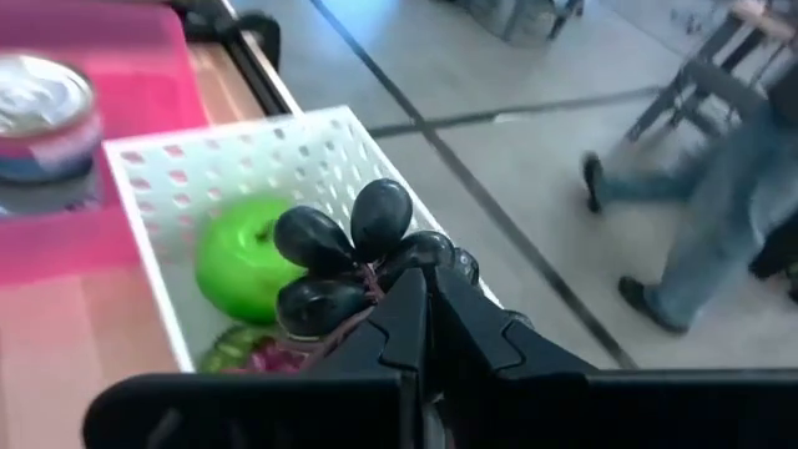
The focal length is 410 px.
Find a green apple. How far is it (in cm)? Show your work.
Position in the image: (243, 270)
Edge pixels: (235, 201), (260, 324)
Span in the image = sqrt((260 - 235)**2 + (324 - 201)**2) = 126 px
True span ~ 8.0 cm
Distance from the camera = focal length * true span / span in the image = 410 * 8.0 / 126 = 26.0 cm
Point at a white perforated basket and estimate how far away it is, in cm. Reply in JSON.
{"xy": [225, 157], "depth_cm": 24.2}
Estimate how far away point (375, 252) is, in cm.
13.4
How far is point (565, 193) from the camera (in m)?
1.985
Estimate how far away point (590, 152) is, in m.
2.313
